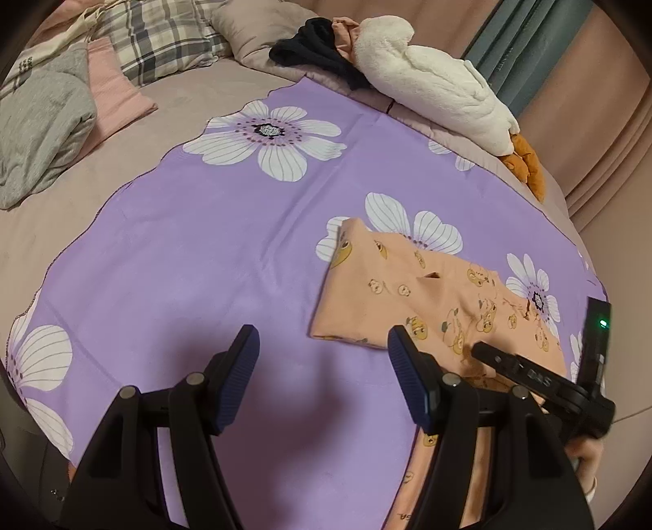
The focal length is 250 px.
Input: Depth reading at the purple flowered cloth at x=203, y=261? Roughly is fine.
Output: 8 inches
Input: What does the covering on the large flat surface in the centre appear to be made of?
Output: Fabric
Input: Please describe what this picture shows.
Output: Black gripper jaws extend over a purple floral cloth on which a peach garment with a small animal print lies, with cushions, a white plush toy and other soft items around the far edge and a person's hand at the lower right holding another black device.
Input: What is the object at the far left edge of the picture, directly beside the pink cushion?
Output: A grey pillow or cushion
